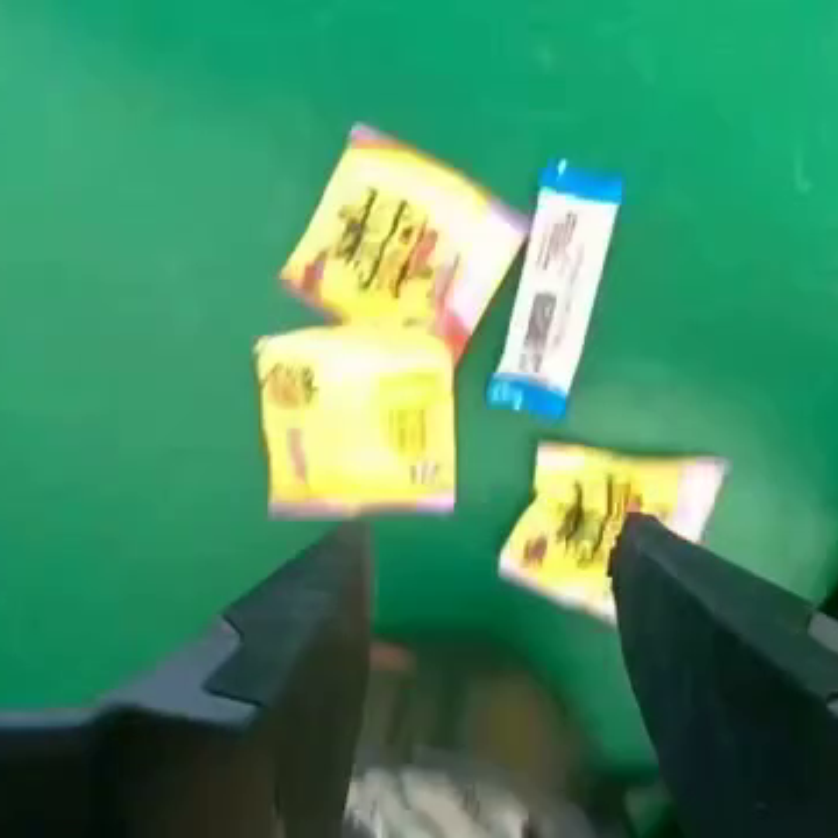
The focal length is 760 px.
In the approach direction, what's the distance between the fingertips and the yellow packet at pixel (352, 380)? Reply in plain English. About 19.4 centimetres, forward only.
Which way should I jog the tool to line it up with the yellow packet at pixel (352, 380), left or right? Reply in plain English. For the yellow packet at pixel (352, 380), it's left.
